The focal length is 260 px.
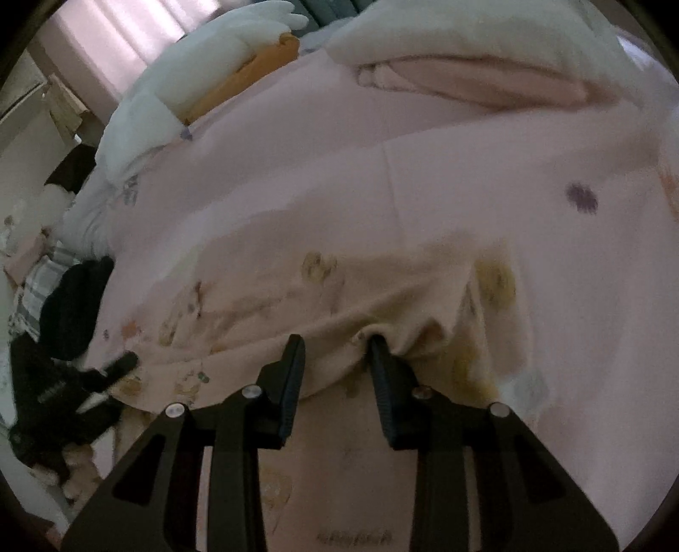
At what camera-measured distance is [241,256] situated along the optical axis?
19.8 cm

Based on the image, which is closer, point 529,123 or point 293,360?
point 293,360

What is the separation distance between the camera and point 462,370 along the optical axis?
0.097 meters

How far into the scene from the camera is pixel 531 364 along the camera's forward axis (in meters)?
0.094

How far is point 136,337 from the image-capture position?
0.246 metres

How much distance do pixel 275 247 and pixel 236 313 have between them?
55mm

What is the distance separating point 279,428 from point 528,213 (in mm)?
165

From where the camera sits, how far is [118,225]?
1.479 ft

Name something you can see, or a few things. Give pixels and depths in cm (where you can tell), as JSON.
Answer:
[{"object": "pink bed cover", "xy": [581, 197]}, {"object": "small pale pink garment", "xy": [318, 271], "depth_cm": 15.6}]

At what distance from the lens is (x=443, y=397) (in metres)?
0.075

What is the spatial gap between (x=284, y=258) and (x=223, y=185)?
17.7 cm

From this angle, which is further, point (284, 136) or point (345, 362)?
point (284, 136)

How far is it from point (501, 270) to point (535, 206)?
0.065 metres

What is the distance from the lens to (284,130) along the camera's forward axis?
0.243 metres

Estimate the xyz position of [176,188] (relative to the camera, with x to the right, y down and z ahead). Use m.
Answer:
(-0.257, -0.138, 0.341)

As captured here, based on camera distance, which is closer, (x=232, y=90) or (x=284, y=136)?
(x=284, y=136)

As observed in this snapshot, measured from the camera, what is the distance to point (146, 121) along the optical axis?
30.7cm

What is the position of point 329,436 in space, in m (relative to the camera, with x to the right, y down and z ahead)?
(-0.005, 0.085, 0.120)
